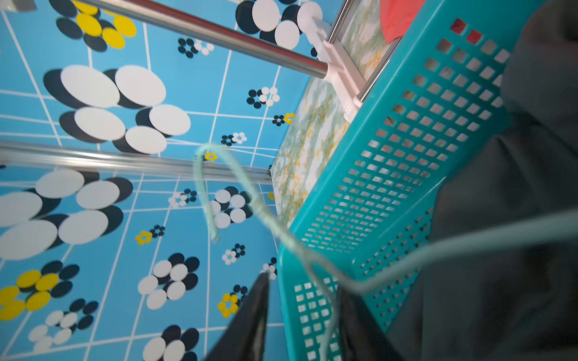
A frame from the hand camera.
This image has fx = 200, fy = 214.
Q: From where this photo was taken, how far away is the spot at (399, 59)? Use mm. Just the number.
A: 135
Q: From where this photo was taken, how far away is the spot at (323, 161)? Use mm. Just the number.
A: 377
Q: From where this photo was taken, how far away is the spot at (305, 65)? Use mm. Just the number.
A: 299
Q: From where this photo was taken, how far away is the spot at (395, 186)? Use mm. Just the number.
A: 209
